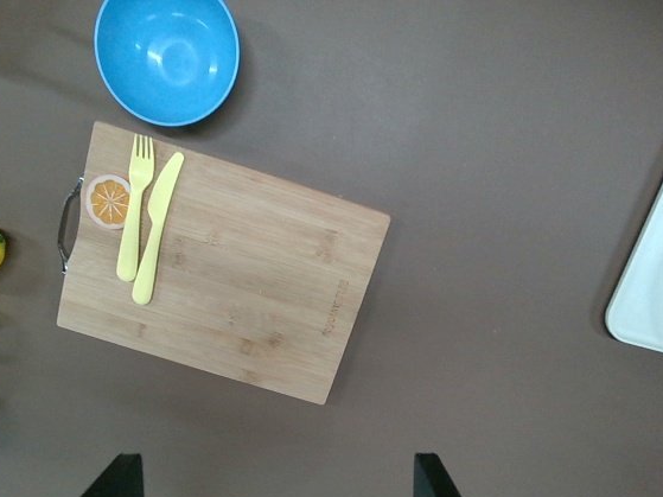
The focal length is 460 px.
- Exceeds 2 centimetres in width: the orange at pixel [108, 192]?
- Yep.
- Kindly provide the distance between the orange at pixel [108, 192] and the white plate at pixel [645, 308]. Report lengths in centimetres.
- 62.3 centimetres.
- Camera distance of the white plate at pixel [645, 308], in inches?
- 20.9 inches.
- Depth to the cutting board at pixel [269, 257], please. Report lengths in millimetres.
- 509 millimetres.
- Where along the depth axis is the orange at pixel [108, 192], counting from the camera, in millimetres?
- 493 millimetres.
